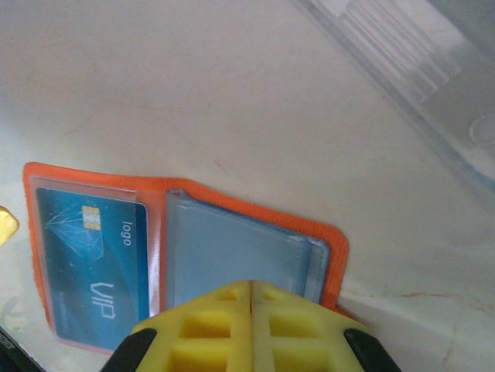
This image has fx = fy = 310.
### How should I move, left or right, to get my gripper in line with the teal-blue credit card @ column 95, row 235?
The answer is left.

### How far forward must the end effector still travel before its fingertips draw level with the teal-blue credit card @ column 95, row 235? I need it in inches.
1.7 inches more.

